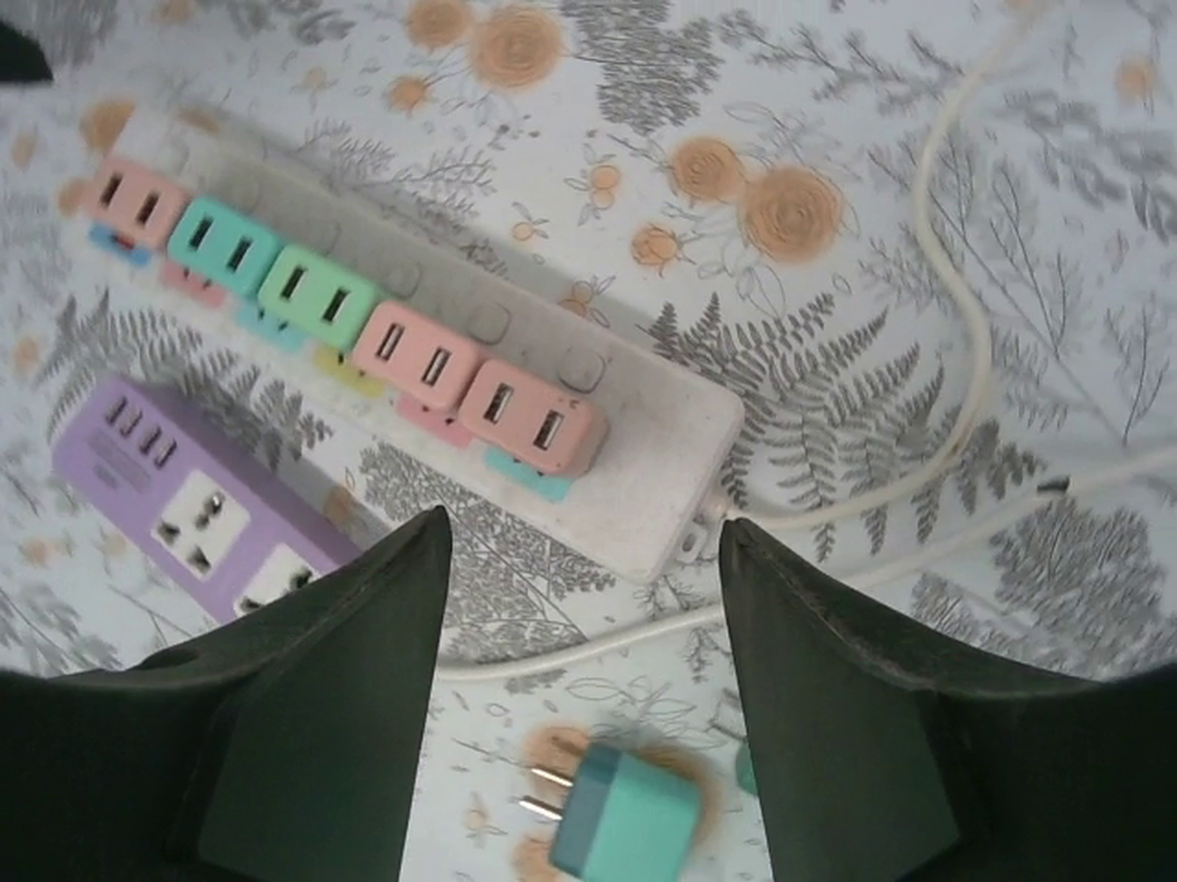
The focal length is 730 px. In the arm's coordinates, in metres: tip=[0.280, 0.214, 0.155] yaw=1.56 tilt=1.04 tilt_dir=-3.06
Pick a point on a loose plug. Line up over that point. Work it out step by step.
Loose plug: pixel (617, 818)
Spot straight below the gripper: (634, 542)
Gap right in the image ≈ -0.007 m
Gap up in the image ≈ -0.096 m
Image right, in the arm's axes = (cos(yaw), sin(yaw)) = (cos(1.56), sin(1.56)) = (0.011, 1.000)
Image up, in the arm's axes = (-sin(yaw), cos(yaw)) = (-1.000, 0.011)
Move = gap right · image right + gap up · image up = -0.007 · (0.011, 1.000) + (-0.096) · (-1.000, 0.011) = (0.096, -0.008) m
New position = tip + move = (0.280, 0.214) + (0.096, -0.008) = (0.376, 0.206) m
Distance to move = √(0.096² + (-0.008)²) = 0.096 m
Already lined up (within 0.02 m)? 0.096 ≥ 0.02, so no
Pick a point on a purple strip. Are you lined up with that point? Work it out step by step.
Purple strip: pixel (205, 515)
Spot straight below the gripper: (634, 542)
Gap right in the image ≈ -0.174 m
Gap up in the image ≈ 0.010 m
Image right, in the arm's axes = (cos(yaw), sin(yaw)) = (cos(1.56), sin(1.56)) = (0.011, 1.000)
Image up, in the arm's axes = (-sin(yaw), cos(yaw)) = (-1.000, 0.011)
Move = gap right · image right + gap up · image up = -0.174 · (0.011, 1.000) + 0.010 · (-1.000, 0.011) = (-0.012, -0.174) m
New position = tip + move = (0.280, 0.214) + (-0.012, -0.174) = (0.268, 0.040) m
Distance to move = √((-0.012)² + (-0.174)²) = 0.174 m
Lined up (within 0.02 m)? 0.174 ≥ 0.02, so no
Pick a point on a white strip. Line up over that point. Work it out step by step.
White strip: pixel (644, 460)
Spot straight below the gripper: (634, 542)
Gap right in the image ≈ 0.004 m
Gap up in the image ≈ 0.030 m
Image right, in the arm's axes = (cos(yaw), sin(yaw)) = (cos(1.56), sin(1.56)) = (0.011, 1.000)
Image up, in the arm's axes = (-sin(yaw), cos(yaw)) = (-1.000, 0.011)
Move = gap right · image right + gap up · image up = 0.004 · (0.011, 1.000) + 0.030 · (-1.000, 0.011) = (-0.030, 0.004) m
New position = tip + move = (0.280, 0.214) + (-0.030, 0.004) = (0.250, 0.218) m
Distance to move = √((-0.030)² + 0.004²) = 0.030 m
Already lined up (within 0.02 m)? 0.030 ≥ 0.02, so no
